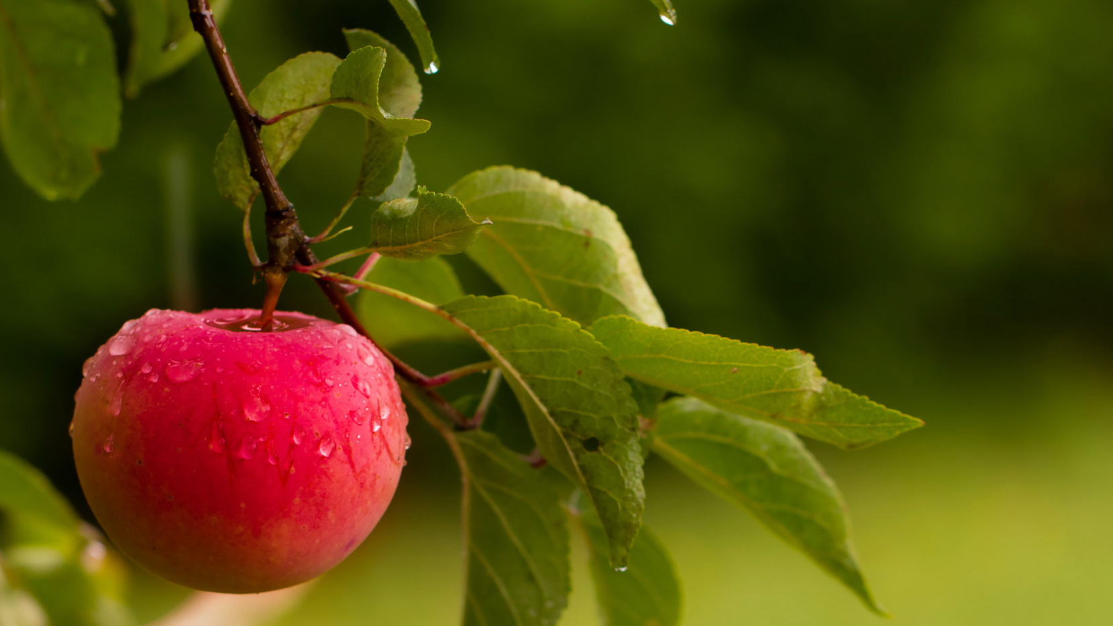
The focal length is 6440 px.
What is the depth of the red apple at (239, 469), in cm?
114.6
